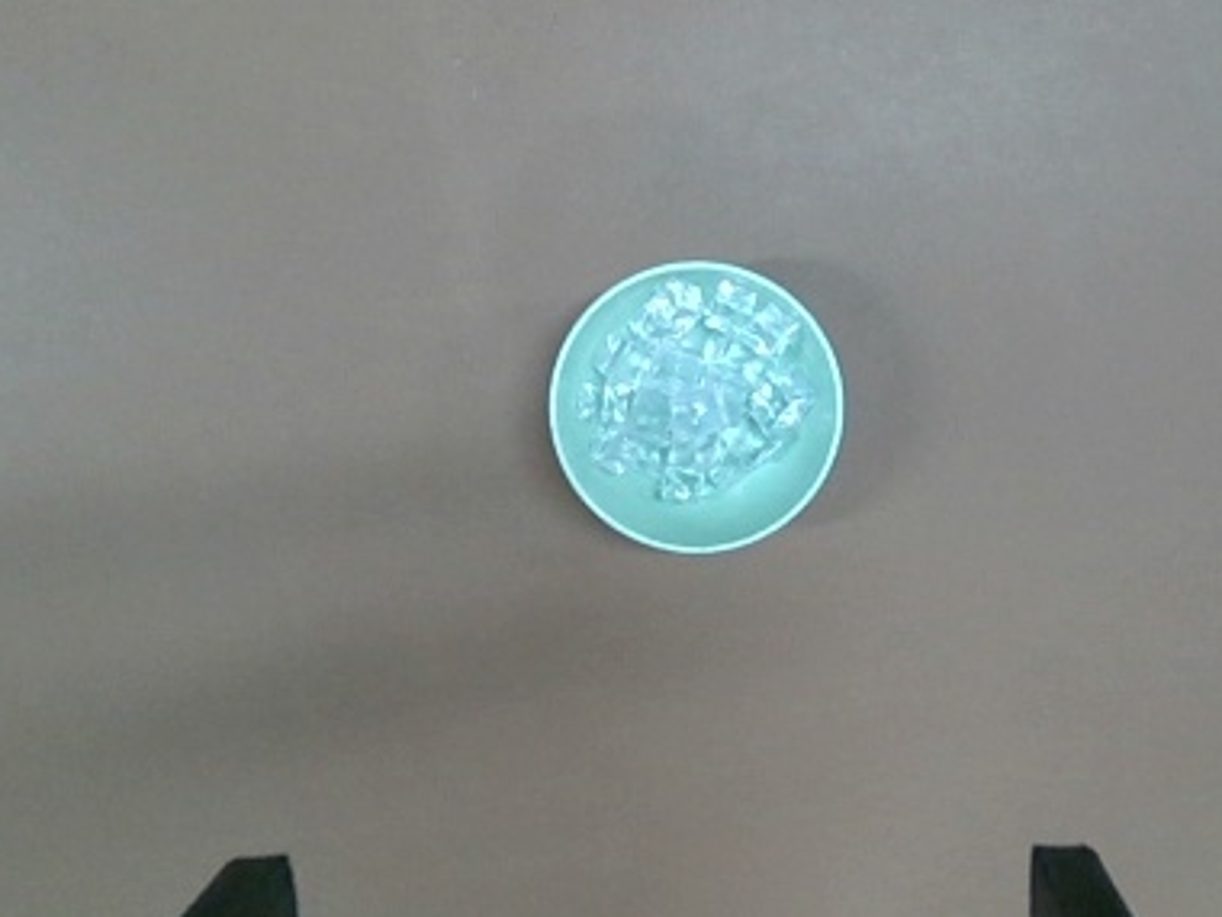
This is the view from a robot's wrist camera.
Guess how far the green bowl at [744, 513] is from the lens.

The green bowl at [744, 513] sits about 60 centimetres away.

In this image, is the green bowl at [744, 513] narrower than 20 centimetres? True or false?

true

